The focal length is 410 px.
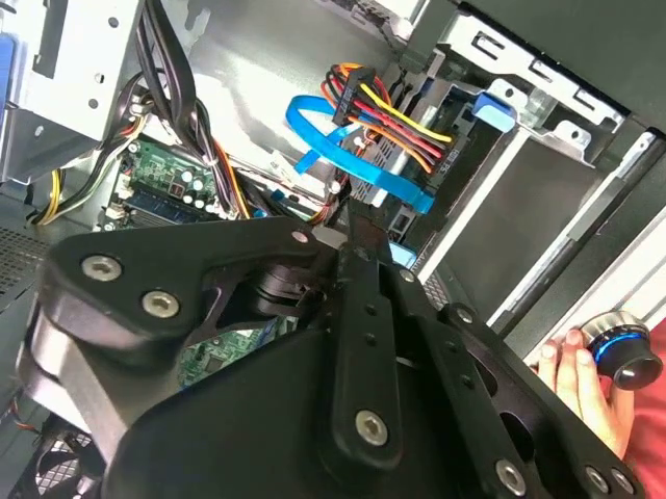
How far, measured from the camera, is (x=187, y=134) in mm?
244

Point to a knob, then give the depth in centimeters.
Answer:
[630, 355], 38.6 centimeters

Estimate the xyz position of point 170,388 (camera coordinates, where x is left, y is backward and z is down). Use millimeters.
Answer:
(28, -71, 25)

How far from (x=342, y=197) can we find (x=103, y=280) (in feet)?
0.659

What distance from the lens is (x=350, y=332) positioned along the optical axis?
0.086 meters

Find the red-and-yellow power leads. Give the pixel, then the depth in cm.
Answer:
[401,119], 17.0 cm

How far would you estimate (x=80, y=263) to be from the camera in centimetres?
7.3

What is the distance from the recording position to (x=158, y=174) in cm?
31.7

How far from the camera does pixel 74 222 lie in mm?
340

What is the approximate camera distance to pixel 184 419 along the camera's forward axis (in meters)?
0.061

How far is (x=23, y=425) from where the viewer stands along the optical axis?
12.69 inches

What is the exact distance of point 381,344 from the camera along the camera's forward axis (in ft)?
0.284

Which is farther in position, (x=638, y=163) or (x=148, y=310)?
(x=638, y=163)

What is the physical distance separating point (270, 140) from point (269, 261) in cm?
23.9

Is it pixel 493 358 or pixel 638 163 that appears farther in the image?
pixel 638 163

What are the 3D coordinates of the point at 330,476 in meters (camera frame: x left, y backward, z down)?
(0.000, -0.062, 0.035)

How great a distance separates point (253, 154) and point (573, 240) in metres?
0.236

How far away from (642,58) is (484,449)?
15.4 cm

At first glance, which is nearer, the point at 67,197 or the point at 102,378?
the point at 102,378
